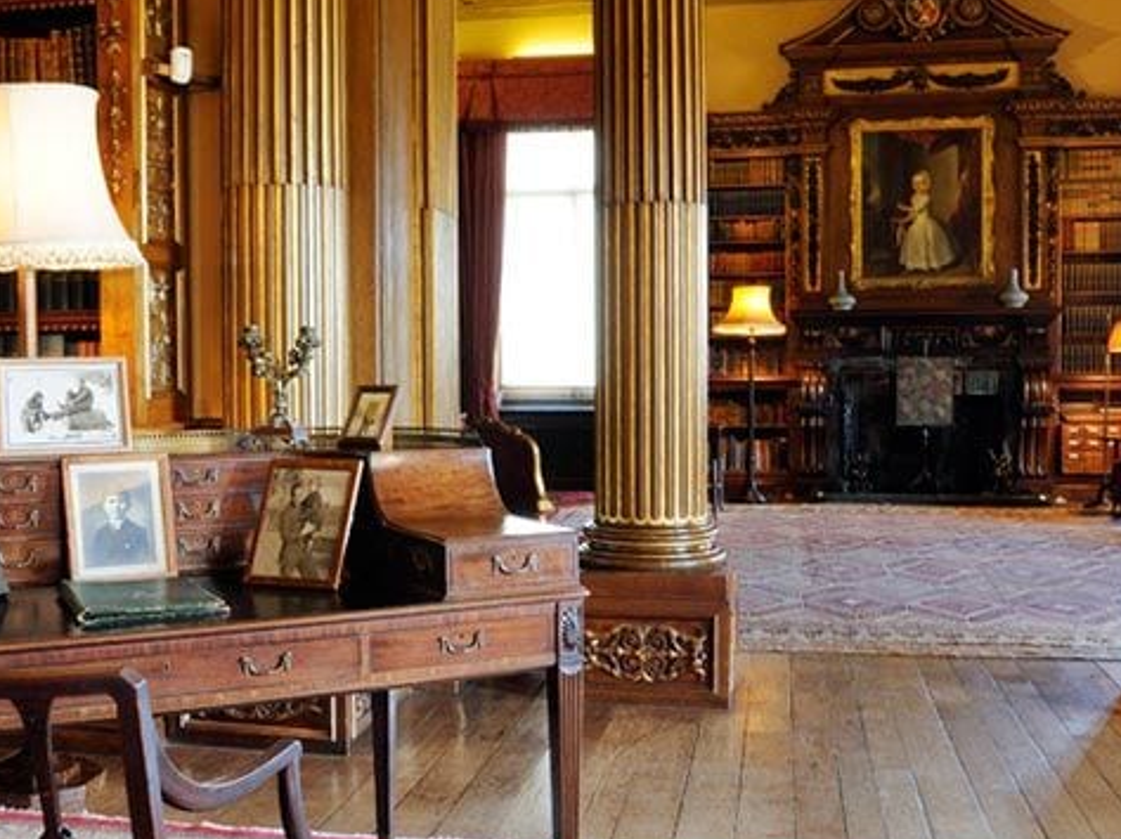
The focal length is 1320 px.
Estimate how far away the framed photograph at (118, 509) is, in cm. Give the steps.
Edge pixels: (118, 453), (118, 581)
Physical size ≈ 24.2 cm
Size in pixels = 581 − 453 = 128 px
Distance = focal length × physical size / size in pixels = 1320 × 24.2 / 128 = 249.6 cm
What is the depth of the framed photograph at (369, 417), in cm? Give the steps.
Edge pixels: (375, 384), (362, 449)
Physical size ≈ 14.6 cm
Size in pixels = √((375 − 362)² + (449 − 384)²) = 66 px
Distance = focal length × physical size / size in pixels = 1320 × 14.6 / 66 = 292.0 cm
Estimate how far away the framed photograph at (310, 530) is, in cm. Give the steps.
Edge pixels: (317, 456), (291, 588)
Physical size ≈ 26.0 cm
Size in pixels = √((317 − 291)² + (588 − 456)²) = 135 px
Distance = focal length × physical size / size in pixels = 1320 × 26.0 / 135 = 254.2 cm
